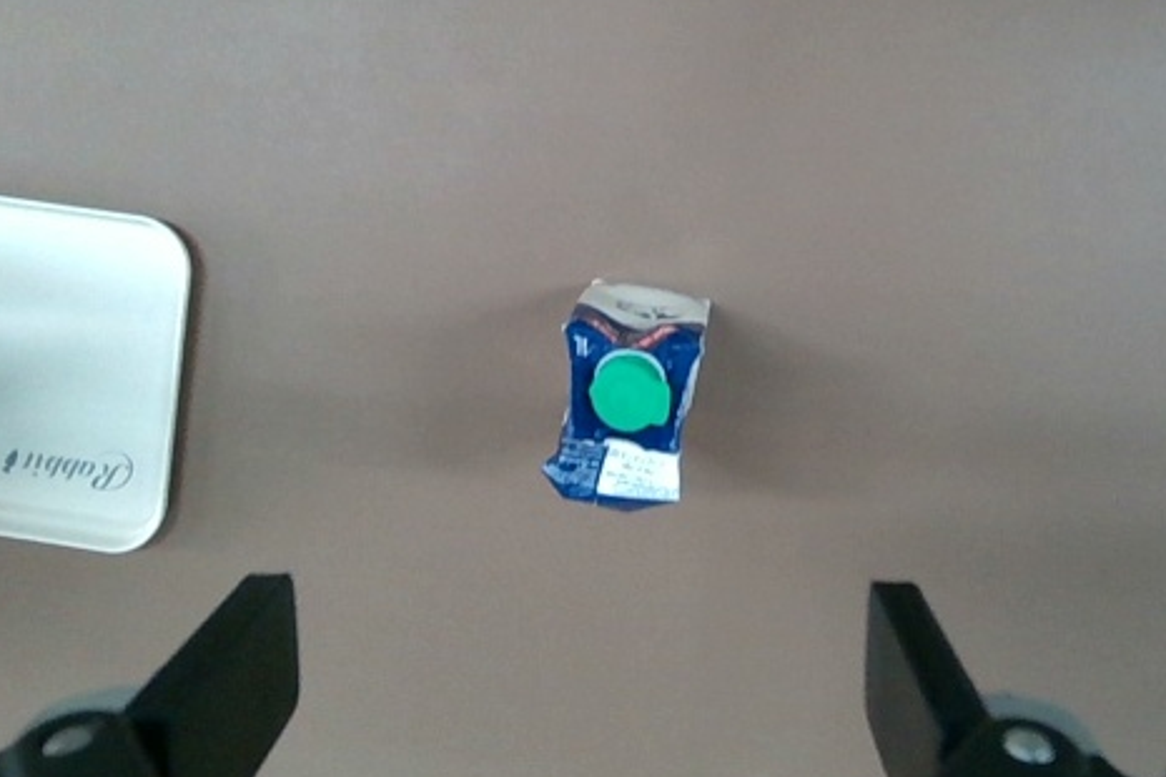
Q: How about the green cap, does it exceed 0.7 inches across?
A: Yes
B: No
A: A: Yes
